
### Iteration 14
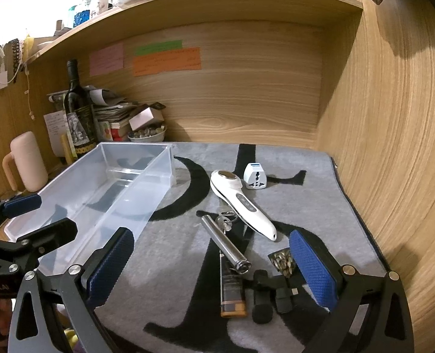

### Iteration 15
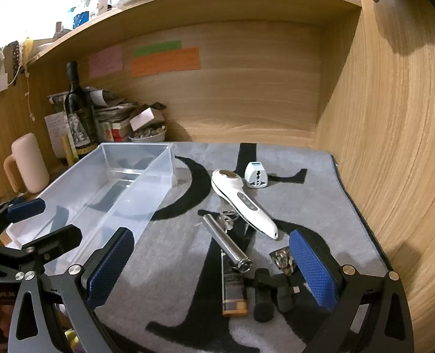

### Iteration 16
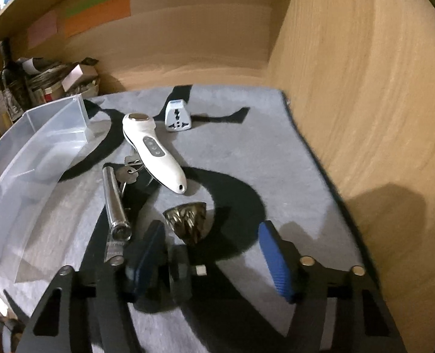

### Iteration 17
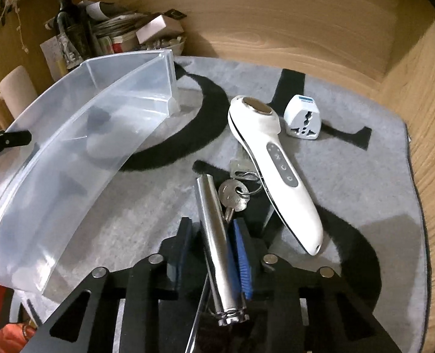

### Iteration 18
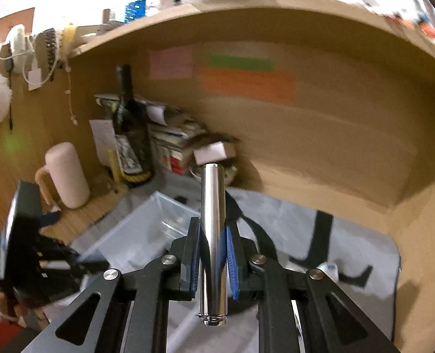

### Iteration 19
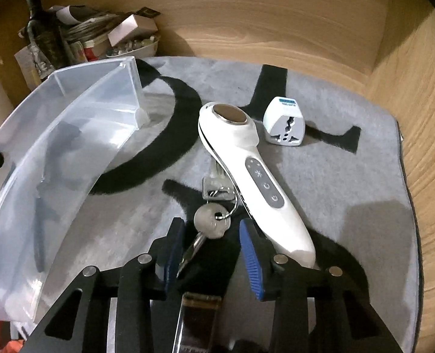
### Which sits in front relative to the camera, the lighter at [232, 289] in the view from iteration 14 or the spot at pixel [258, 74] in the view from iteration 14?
lighter at [232, 289] in the view from iteration 14

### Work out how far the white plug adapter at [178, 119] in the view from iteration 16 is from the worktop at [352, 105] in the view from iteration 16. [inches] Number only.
8.3

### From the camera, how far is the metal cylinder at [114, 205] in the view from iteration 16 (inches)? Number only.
5.2

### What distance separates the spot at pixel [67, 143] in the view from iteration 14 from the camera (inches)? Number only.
15.8

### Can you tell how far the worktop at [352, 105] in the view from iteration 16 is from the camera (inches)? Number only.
5.1

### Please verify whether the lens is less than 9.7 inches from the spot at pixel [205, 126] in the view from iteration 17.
yes

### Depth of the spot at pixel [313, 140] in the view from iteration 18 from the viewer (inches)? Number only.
13.8

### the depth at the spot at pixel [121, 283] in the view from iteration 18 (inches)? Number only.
2.4

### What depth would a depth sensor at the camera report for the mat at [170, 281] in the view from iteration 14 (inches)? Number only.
6.9

